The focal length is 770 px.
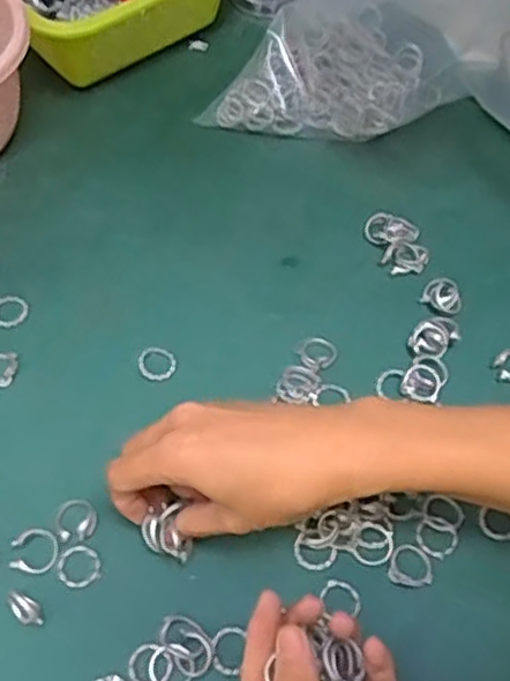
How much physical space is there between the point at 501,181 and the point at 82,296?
30.2 centimetres

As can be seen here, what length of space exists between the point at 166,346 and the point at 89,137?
0.638 feet

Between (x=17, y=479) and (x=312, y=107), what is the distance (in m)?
0.347

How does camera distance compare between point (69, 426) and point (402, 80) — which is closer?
point (69, 426)

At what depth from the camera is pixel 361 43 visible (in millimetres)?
624

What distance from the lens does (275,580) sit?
0.390 metres

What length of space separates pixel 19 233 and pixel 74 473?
18.3 centimetres

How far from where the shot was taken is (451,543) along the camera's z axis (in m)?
0.403

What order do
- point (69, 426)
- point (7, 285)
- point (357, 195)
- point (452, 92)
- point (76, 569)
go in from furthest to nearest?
point (452, 92) > point (357, 195) > point (7, 285) > point (69, 426) > point (76, 569)

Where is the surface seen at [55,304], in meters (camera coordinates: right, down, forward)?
(-0.127, -0.023, 0.483)

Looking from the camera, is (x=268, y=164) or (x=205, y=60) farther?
(x=205, y=60)

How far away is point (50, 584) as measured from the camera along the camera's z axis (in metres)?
0.383

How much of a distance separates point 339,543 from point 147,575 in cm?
10.2

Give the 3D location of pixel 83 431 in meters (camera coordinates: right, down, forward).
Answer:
(-0.099, 0.052, 0.435)

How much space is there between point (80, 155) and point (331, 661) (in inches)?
15.50

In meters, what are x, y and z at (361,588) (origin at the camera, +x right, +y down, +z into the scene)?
(0.054, 0.126, 0.388)

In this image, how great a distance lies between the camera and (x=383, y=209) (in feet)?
1.746

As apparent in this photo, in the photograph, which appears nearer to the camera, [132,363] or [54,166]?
[132,363]

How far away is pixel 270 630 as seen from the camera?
0.320 metres

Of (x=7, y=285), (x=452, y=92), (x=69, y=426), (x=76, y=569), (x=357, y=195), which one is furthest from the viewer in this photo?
(x=452, y=92)

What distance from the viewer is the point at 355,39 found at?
624 millimetres

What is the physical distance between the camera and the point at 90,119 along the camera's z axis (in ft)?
1.903

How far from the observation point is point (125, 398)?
44.8 centimetres
